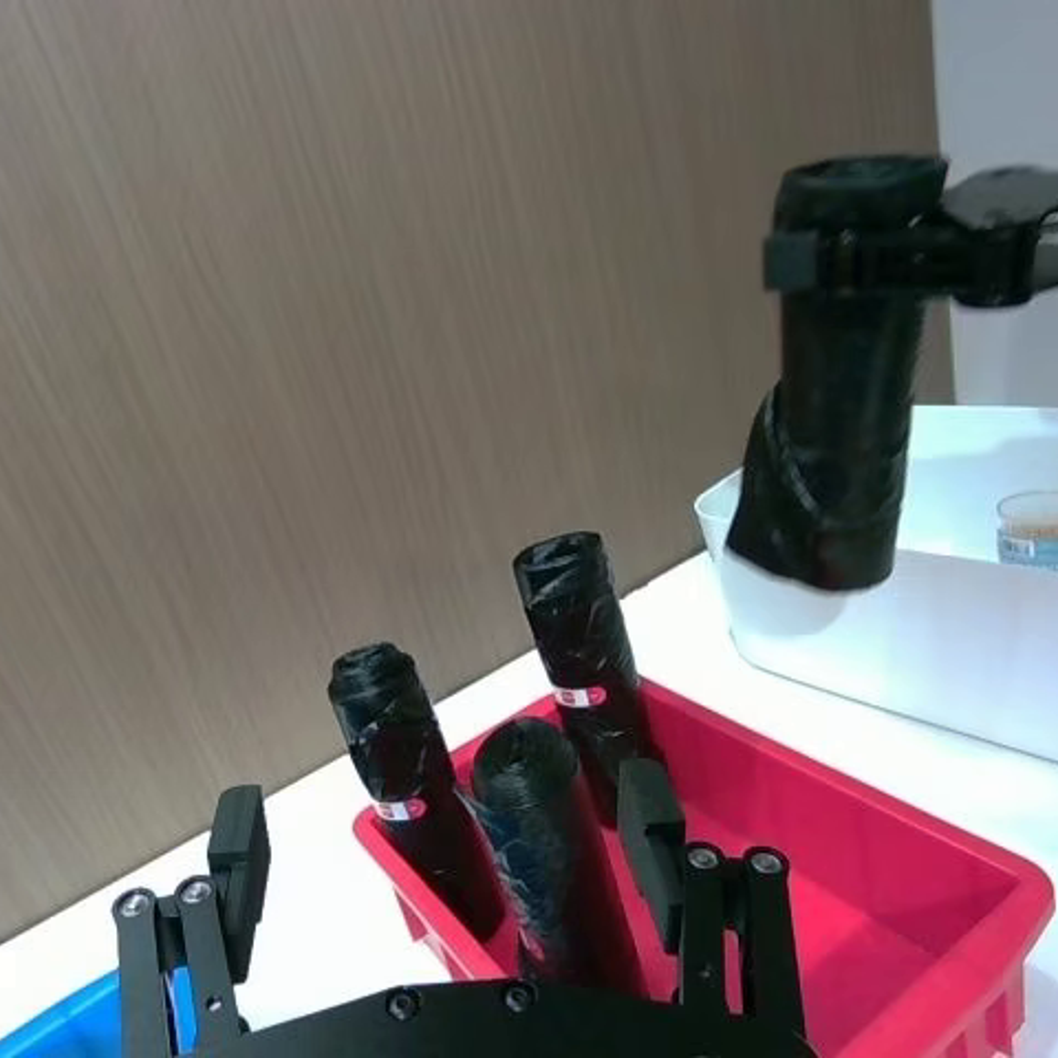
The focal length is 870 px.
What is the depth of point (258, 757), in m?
0.595
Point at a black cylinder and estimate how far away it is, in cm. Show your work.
Location: (536, 862)
Endpoints: (501, 879), (604, 845)
Span in the image = sqrt((604 - 501)^2 + (879 - 845)^2) = 108 px
Physical span ≈ 3.8 cm
Distance from the camera = focal length * physical span / span in the image = 870 * 3.8 / 108 = 30.6 cm
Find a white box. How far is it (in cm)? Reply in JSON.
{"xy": [889, 629], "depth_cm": 46.4}
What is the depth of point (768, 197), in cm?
70.5
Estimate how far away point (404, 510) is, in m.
0.611
